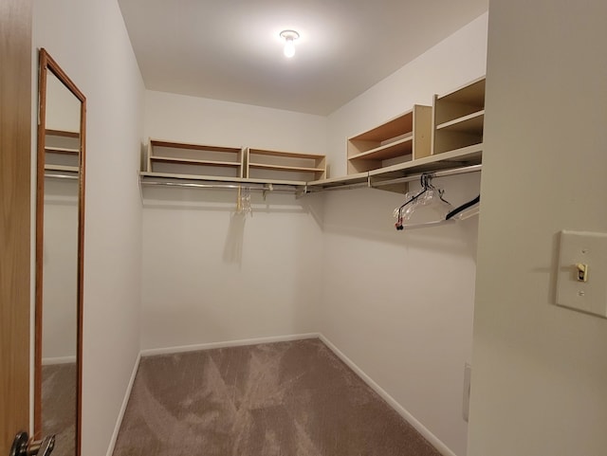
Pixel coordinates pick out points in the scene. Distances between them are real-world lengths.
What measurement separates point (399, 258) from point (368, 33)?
1531 mm

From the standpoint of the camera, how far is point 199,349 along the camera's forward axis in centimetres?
340

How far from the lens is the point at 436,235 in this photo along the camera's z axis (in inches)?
83.8

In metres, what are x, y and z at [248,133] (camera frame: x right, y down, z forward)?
(-0.58, -1.00, 3.51)

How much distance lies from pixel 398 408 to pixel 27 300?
2467mm

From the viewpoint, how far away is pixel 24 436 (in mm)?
646

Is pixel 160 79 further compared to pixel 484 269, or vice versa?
pixel 160 79

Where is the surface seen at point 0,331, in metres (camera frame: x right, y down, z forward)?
(-0.50, 0.17, 0.55)

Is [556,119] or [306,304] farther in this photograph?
[306,304]

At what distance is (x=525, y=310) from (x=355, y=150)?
2287mm

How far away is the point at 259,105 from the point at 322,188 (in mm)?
1102

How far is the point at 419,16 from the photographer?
6.20 ft

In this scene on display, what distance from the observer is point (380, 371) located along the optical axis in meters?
2.69

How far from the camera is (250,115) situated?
3506 millimetres

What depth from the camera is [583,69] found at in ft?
1.63

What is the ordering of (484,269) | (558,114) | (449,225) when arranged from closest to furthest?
(558,114) < (484,269) < (449,225)

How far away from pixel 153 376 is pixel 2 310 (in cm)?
265

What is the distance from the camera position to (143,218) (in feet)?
10.4

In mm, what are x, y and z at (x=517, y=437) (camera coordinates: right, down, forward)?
(382, 374, 593)

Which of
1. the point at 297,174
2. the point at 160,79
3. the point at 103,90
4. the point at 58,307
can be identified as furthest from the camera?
the point at 297,174

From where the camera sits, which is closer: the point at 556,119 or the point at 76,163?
the point at 556,119

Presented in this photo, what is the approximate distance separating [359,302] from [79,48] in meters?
2.61

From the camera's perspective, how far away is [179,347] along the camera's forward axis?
3.34 m
